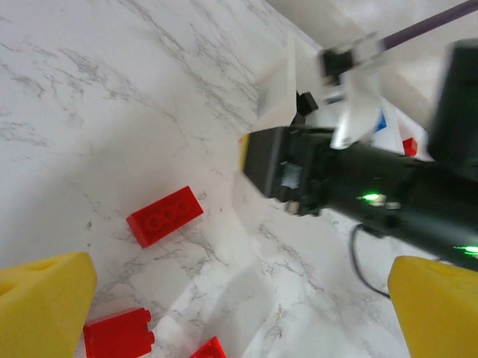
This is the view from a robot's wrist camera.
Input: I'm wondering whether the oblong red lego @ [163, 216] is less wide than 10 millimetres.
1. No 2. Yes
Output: 1.
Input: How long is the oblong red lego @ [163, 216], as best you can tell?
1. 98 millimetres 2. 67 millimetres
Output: 2.
